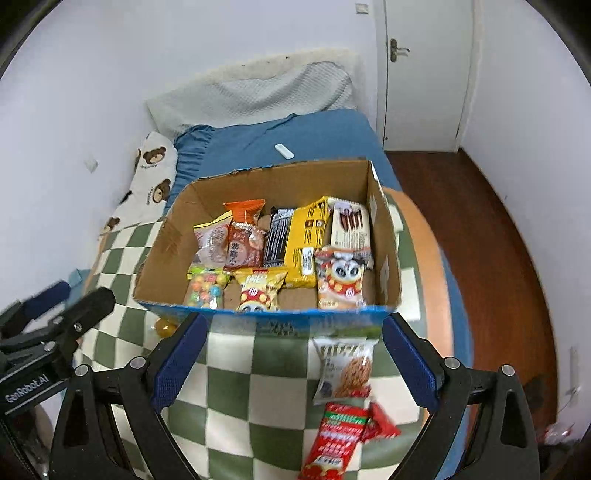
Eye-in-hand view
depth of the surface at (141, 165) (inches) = 42.6
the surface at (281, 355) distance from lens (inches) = 11.1
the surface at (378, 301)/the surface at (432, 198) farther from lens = surface at (432, 198)
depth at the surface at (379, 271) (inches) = 11.3
